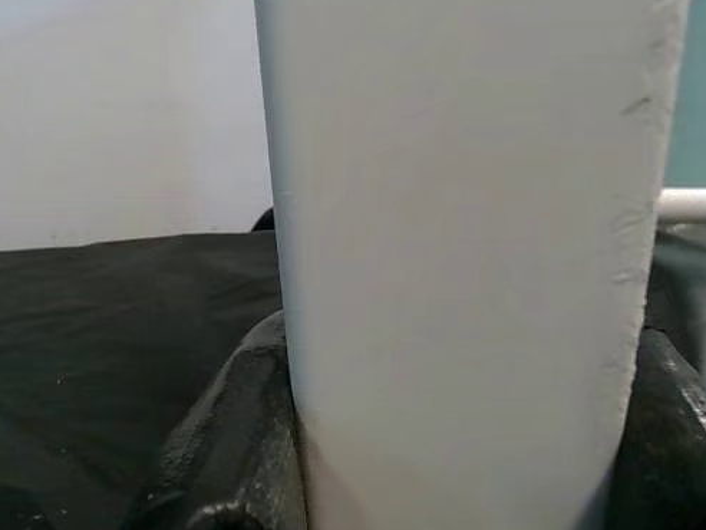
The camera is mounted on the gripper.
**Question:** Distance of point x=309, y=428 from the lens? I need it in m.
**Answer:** about 0.070 m

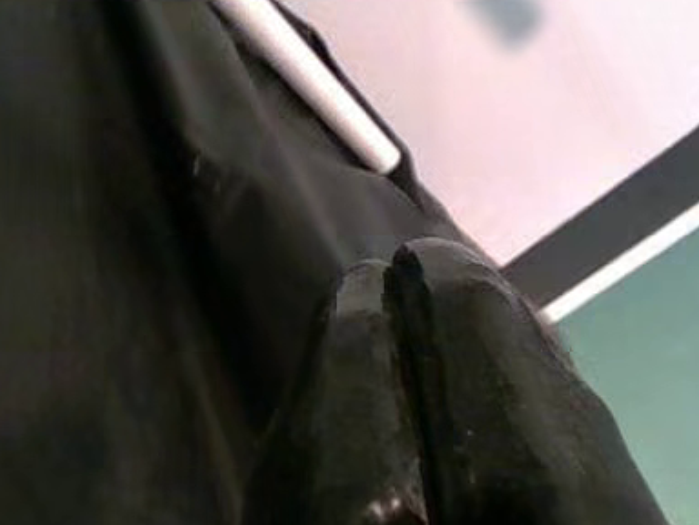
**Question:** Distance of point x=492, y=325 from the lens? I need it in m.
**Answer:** about 0.070 m

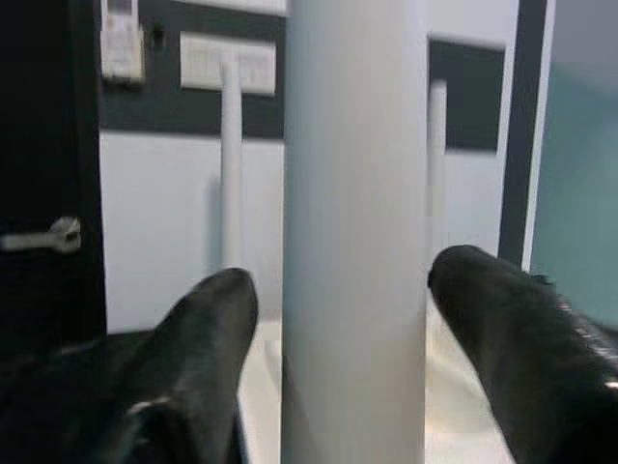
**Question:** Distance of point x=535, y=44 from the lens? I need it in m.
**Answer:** about 0.831 m

